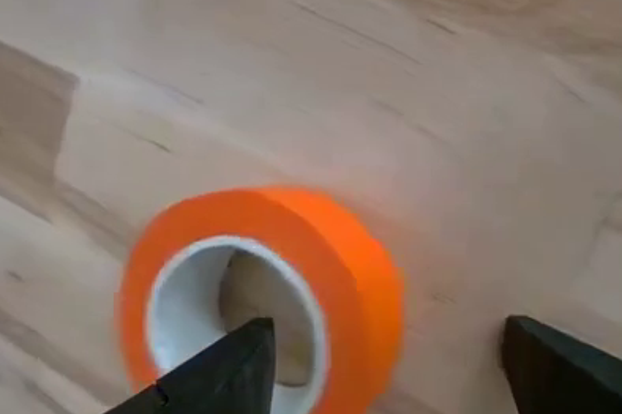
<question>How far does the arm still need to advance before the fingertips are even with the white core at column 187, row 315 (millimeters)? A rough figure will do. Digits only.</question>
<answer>19</answer>
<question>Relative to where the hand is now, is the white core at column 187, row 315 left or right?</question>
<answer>left</answer>
